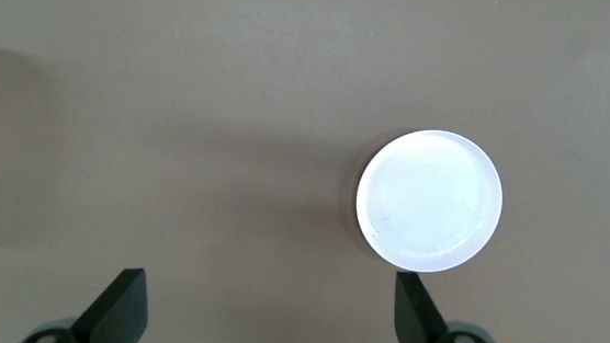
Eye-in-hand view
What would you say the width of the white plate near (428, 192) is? around 18.5 cm
